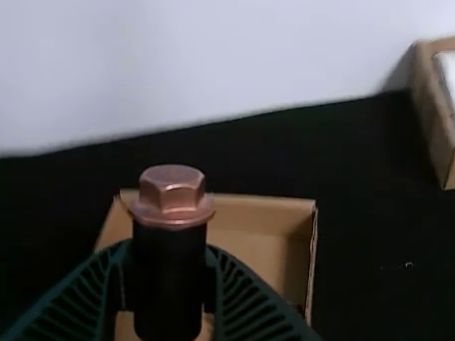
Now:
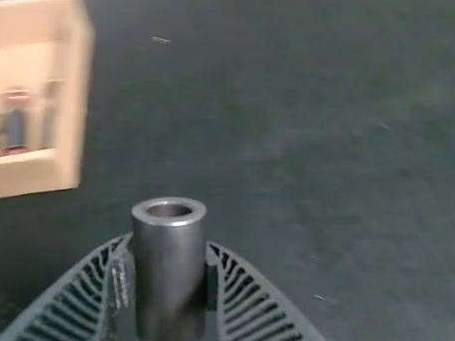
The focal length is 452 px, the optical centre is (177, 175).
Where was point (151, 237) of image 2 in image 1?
moved
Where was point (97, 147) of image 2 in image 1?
out of view
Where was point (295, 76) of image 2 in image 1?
out of view
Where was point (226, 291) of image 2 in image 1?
on the gripper
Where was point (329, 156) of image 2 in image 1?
out of view
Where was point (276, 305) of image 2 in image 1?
on the gripper
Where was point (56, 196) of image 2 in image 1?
out of view
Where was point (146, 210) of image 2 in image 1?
moved
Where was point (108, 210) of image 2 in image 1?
out of view
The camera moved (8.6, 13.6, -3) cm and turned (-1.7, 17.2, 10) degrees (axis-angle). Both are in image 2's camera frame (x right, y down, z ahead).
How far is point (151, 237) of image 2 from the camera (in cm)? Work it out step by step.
Match in image 1: it moved, so can't triangulate
Depth ≈ 11.6 cm
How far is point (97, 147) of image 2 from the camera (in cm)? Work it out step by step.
Match in image 1: out of view, so can't triangulate
Depth ≈ 32.9 cm
